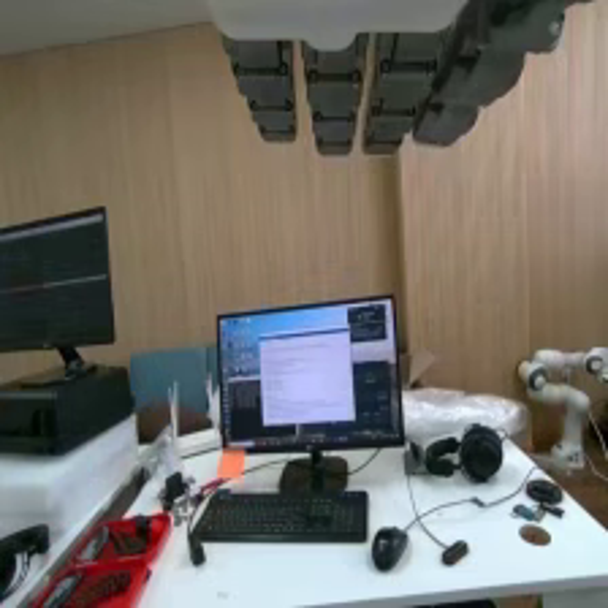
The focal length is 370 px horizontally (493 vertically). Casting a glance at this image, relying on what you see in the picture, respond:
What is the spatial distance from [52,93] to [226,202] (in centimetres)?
137.9

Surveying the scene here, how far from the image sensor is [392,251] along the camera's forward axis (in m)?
2.73

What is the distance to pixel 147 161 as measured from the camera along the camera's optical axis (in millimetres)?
2702

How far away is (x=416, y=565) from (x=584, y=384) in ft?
8.57

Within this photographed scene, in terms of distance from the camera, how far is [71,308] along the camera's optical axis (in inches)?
46.40

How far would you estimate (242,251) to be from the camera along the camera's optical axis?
9.000 ft

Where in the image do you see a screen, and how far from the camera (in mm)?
(308, 381), 1088 mm

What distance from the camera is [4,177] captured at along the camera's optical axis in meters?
2.73

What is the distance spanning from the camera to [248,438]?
1110mm

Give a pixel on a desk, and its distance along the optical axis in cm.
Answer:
(272, 563), 82.3 cm

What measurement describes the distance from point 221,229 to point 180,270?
1.255 ft

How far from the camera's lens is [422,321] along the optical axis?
8.327 feet

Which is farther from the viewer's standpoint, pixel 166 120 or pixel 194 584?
pixel 166 120

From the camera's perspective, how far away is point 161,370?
252.7 cm

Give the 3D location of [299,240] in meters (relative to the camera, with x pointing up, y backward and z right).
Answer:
(0.346, -2.735, -0.059)

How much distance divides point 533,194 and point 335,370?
221.8 cm

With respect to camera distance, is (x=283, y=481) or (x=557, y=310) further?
(x=557, y=310)

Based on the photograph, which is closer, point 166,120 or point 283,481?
point 283,481

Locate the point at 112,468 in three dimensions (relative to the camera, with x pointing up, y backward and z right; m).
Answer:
(-0.406, -1.200, -0.635)
